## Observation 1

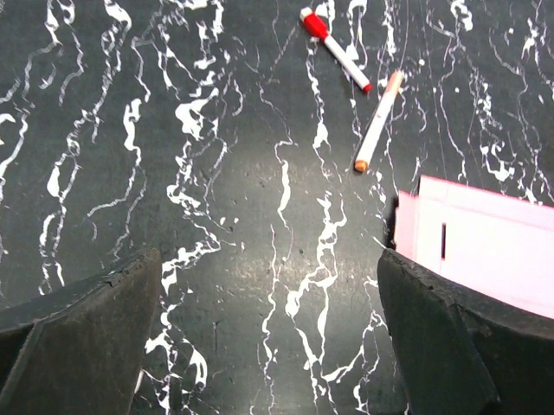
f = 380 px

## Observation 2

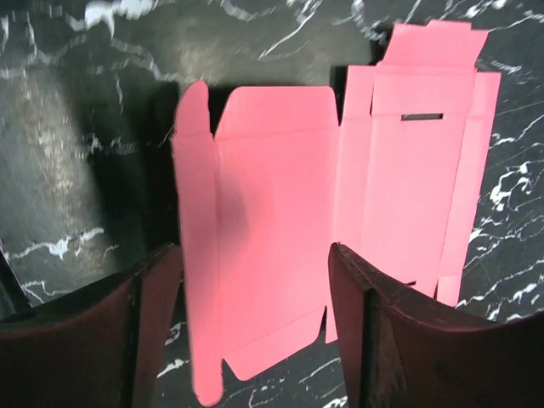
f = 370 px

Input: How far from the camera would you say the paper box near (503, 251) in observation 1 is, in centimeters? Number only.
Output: 35.3
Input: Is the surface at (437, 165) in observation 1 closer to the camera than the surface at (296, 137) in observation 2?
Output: No
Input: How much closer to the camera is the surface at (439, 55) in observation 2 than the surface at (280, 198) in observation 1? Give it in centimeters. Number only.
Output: 11.9
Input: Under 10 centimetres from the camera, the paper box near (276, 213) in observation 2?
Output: No
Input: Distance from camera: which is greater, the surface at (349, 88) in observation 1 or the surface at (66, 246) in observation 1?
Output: surface at (349, 88) in observation 1
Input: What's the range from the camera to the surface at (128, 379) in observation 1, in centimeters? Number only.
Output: 11.5
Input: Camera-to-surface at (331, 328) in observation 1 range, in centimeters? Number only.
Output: 30.9
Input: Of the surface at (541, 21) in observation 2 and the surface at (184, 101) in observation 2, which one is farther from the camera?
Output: surface at (541, 21) in observation 2
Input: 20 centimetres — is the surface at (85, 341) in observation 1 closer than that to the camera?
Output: Yes
